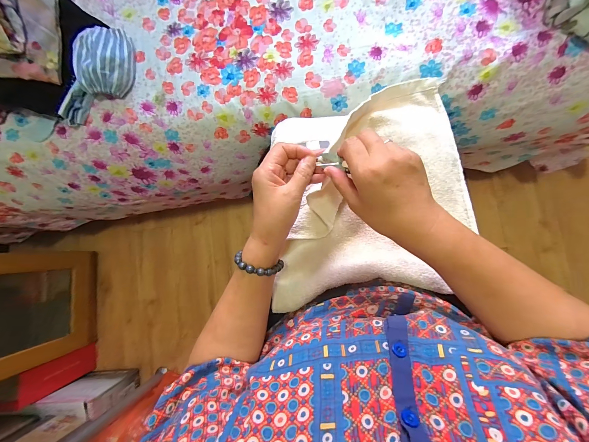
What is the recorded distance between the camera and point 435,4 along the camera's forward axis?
43.0 cm

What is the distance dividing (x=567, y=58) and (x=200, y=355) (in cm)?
72.3

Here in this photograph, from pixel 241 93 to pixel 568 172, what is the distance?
1023mm

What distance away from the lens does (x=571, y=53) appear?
1.339 feet

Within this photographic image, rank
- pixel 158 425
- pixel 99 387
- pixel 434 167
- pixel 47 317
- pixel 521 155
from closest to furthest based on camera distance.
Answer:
pixel 158 425 → pixel 434 167 → pixel 521 155 → pixel 99 387 → pixel 47 317

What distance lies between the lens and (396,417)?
0.202 metres

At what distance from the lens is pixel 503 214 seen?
86.2 cm

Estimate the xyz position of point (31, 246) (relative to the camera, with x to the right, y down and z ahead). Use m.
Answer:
(-1.188, 0.114, 1.147)

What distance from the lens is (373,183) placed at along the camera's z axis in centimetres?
24.0

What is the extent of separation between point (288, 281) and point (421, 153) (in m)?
0.288

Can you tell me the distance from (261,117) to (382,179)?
0.332 metres

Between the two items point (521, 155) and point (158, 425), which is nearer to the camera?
point (158, 425)

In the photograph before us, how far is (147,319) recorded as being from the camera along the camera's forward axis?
100.0 centimetres

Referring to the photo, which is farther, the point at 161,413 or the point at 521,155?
the point at 521,155

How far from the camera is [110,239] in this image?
3.306 feet

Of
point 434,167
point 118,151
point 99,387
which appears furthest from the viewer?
point 99,387

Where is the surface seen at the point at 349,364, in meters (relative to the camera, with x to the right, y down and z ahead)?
(0.051, 0.133, 0.236)

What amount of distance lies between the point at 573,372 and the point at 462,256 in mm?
130

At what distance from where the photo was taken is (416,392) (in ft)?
0.706

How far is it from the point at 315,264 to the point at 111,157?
48.6cm

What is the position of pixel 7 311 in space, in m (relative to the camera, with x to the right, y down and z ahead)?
(-0.974, 0.308, 0.862)

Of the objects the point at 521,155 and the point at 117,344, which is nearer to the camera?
the point at 521,155

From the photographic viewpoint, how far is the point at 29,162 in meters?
0.545
